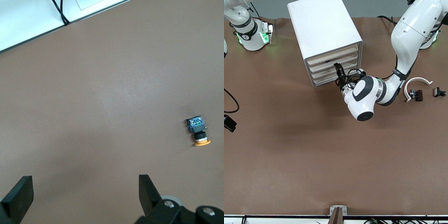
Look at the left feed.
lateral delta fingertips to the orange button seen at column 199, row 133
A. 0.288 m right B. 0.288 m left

A

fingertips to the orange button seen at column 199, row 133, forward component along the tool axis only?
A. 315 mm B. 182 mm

A

